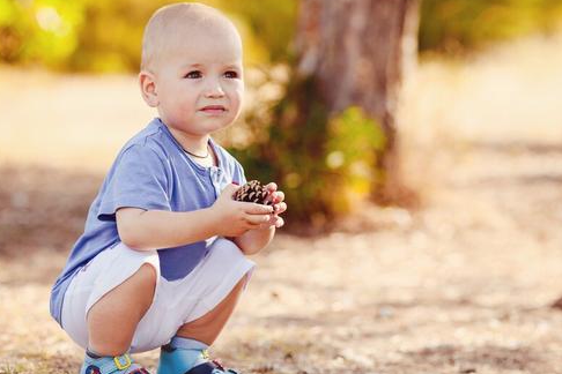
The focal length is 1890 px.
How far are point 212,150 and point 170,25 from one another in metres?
0.62

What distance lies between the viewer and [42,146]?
1695 cm

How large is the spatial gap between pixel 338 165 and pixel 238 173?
5.96m

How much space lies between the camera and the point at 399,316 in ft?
29.7

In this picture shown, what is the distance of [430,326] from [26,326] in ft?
6.47

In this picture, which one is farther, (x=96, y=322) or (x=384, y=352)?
(x=384, y=352)

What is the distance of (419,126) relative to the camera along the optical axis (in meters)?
13.9

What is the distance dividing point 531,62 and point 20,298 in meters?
22.0

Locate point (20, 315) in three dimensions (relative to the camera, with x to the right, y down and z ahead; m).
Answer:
(-1.13, 0.56, 8.23)

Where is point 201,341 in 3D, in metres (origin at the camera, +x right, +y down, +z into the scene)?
(-0.25, 0.48, 5.90)

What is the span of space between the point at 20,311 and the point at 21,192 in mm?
5376

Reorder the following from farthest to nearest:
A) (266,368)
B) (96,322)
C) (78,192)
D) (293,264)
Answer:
(78,192), (293,264), (266,368), (96,322)

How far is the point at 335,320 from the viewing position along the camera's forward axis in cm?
884

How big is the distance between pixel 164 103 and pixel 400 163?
316 inches

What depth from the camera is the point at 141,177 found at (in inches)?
207

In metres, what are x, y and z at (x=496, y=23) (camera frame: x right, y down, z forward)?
(3.88, -2.94, 34.00)

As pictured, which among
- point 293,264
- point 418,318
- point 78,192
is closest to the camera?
point 418,318

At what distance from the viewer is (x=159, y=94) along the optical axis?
215 inches

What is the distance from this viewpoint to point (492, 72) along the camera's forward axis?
95.0ft

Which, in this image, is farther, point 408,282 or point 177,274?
point 408,282

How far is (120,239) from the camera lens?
5342 millimetres

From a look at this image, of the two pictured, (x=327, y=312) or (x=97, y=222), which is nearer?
(x=97, y=222)

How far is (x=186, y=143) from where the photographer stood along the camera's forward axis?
5.61 metres
